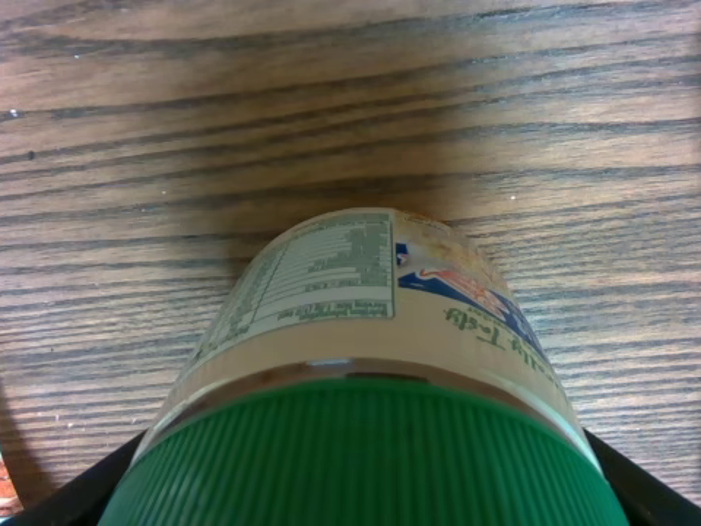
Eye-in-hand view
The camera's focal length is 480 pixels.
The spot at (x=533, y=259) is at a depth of 10.9 centimeters.
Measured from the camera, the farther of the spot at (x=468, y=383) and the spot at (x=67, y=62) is the spot at (x=67, y=62).
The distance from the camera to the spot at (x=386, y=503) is 4.6 centimeters.
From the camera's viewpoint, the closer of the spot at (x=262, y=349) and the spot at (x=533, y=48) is the spot at (x=262, y=349).
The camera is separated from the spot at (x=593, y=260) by 10.8 centimeters.
